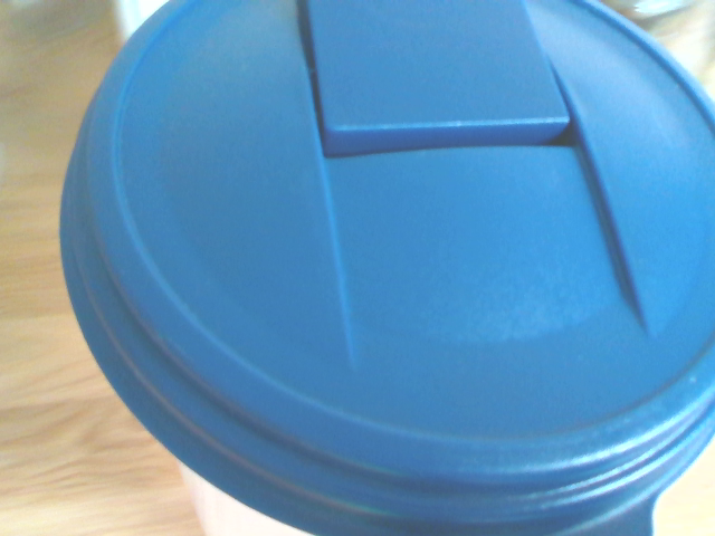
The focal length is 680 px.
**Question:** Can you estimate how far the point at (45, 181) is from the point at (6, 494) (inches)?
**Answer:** 6.9 inches

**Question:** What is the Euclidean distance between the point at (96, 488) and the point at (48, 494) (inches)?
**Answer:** 0.8 inches

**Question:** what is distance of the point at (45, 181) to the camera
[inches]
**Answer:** 15.7 inches

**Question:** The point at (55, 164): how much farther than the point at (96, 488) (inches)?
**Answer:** 3.0 inches

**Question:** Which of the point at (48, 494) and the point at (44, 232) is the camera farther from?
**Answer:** the point at (44, 232)

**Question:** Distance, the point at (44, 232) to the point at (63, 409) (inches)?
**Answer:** 4.1 inches

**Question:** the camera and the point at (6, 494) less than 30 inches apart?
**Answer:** yes

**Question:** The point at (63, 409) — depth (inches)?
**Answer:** 13.5 inches

